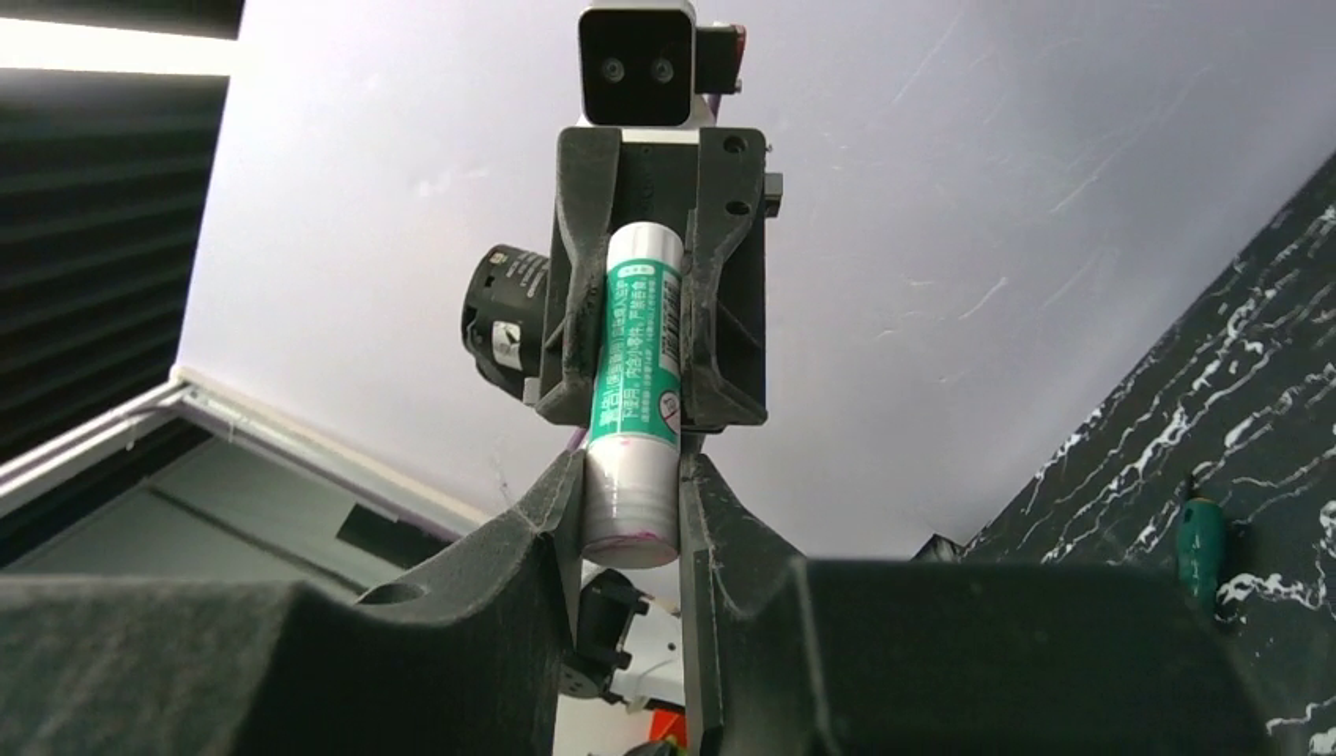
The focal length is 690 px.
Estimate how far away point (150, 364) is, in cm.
293.8
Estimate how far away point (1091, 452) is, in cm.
65.3
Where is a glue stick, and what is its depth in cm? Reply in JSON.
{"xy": [632, 449], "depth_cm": 13.7}
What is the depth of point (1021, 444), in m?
0.75
